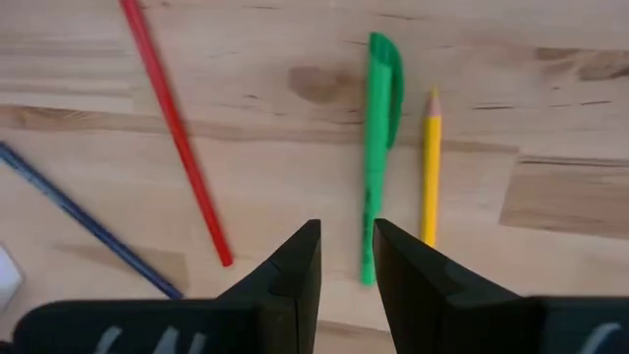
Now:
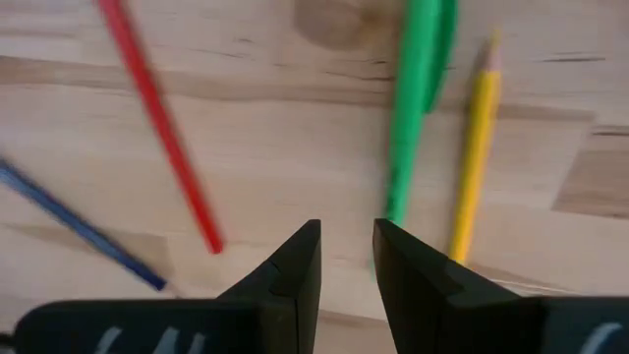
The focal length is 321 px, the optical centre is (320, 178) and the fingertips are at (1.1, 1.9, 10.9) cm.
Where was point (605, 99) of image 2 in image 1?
[523, 136]
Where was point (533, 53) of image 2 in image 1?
[464, 102]
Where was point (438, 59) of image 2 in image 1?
[393, 107]
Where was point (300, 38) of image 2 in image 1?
[293, 95]
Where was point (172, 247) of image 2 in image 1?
[189, 263]
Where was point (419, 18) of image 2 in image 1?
[378, 79]
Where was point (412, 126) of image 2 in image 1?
[379, 157]
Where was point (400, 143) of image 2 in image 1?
[371, 170]
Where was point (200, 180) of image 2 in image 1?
[215, 203]
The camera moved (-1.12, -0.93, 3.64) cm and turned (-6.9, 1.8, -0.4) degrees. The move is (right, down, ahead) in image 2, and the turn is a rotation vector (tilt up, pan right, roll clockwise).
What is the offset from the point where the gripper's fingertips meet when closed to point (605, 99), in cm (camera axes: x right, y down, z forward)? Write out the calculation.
In image 1: (523, 136)
Lens distortion: small
Corrected for the turn = (523, 136) rotated by (6.9, -1.8, 0.4) degrees = (514, 98)
Disparity in x = 514 - 605 = -91 px
Pixels from centre = 514 - 320 = 194 px
Depth = (focal length × move right - pixels from centre × move ahead) / disparity = (321 × (-1.12) - 194 × 3.64) / (-91) = (-359.52 - 706.16) / (-91) = -1065.68 / (-91) = 11.7 cm
Right of the camera ≈ 10.6 cm
Down from the camera ≈ -2.9 cm
Offset = (right, down, depth) - fingertips = (10.6, -2.9, 11.7) - (1.1, 1.9, 10.9) = (9.5, -4.8, 0.8) cm
Between the fingers? no
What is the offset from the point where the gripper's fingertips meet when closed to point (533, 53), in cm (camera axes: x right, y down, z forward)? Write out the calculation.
In image 1: (464, 102)
Lens distortion: small
Corrected for the turn = (464, 102) rotated by (6.9, -1.8, 0.4) degrees = (458, 62)
Disparity in x = 458 - 533 = -75 px
Pixels from centre = 458 - 320 = 138 px
Depth = (focal length × move right - pixels from centre × move ahead) / disparity = (321 × (-1.12) - 138 × 3.64) / (-75) = (-359.52 - 502.32) / (-75) = -861.84 / (-75) = 11.5 cm
Right of the camera = (x - centre x) × depth / focal length = (533 - 320) × 11.5 / 321 = 7.6 cm
Down from the camera = (y - centre y) × depth / focal length = (53 - 178) × 11.5 / 321 = -4.5 cm
Offset = (right, down, depth) - fingertips = (7.6, -4.5, 11.5) - (1.1, 1.9, 10.9) = (6.5, -6.4, 0.6) cm
Between the fingers? no
